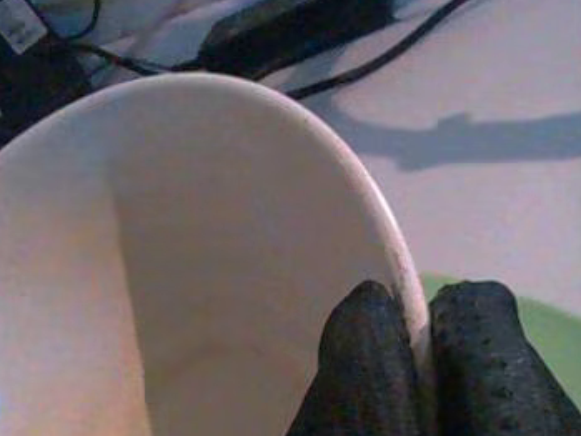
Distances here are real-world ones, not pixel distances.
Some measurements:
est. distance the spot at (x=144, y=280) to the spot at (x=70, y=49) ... 0.419 m.
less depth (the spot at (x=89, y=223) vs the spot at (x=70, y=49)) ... The spot at (x=89, y=223).
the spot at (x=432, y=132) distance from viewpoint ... 0.312 m.
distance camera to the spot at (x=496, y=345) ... 0.073 m.
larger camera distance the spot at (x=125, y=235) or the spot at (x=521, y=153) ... The spot at (x=521, y=153).
